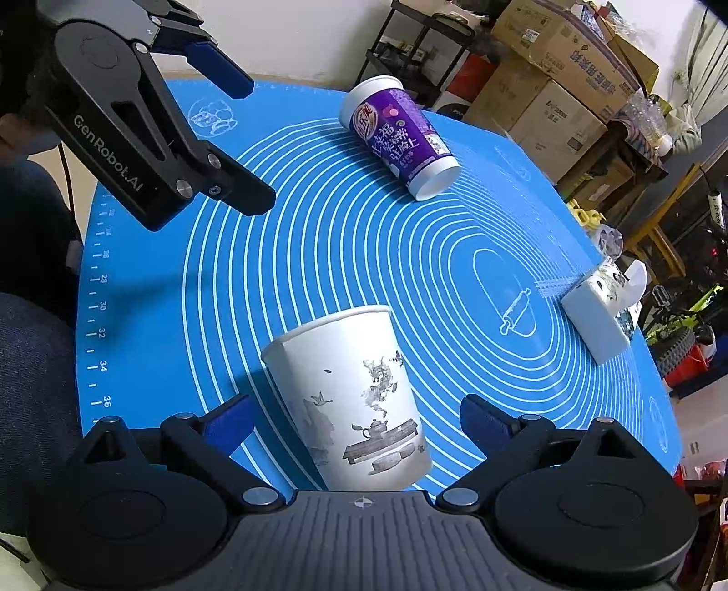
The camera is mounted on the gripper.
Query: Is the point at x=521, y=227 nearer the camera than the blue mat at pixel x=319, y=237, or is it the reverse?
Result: The blue mat at pixel x=319, y=237
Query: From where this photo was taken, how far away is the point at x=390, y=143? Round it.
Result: 29 cm
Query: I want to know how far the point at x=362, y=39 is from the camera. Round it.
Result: 102 cm
